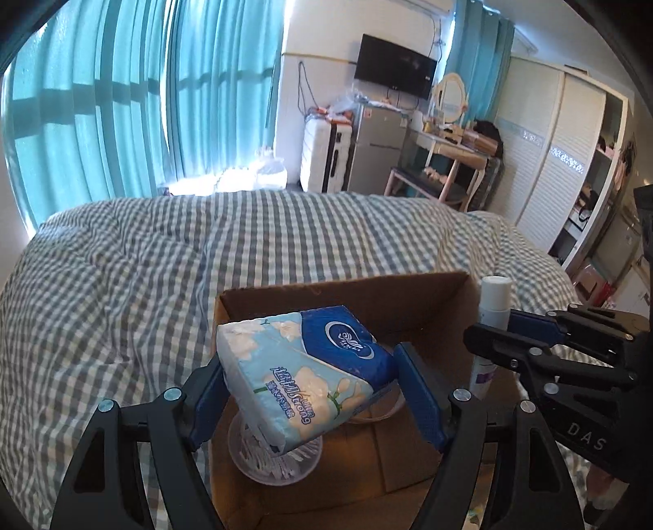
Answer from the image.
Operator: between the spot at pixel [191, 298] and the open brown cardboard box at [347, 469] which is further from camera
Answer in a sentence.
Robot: Depth comparison of the spot at pixel [191, 298] and the open brown cardboard box at [347, 469]: the farther is the spot at pixel [191, 298].
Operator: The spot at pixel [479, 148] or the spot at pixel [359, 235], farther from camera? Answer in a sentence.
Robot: In this photo, of the spot at pixel [479, 148] and the spot at pixel [359, 235], the more distant one is the spot at pixel [479, 148].
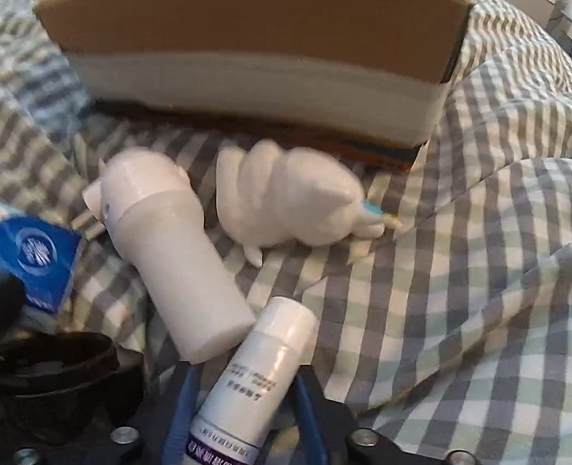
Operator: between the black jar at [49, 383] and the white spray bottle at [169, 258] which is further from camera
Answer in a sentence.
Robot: Depth comparison of the black jar at [49, 383] and the white spray bottle at [169, 258]: the farther is the white spray bottle.
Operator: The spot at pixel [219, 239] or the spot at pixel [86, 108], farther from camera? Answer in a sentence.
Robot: In this photo, of the spot at pixel [219, 239] and the spot at pixel [86, 108], the more distant one is the spot at pixel [86, 108].
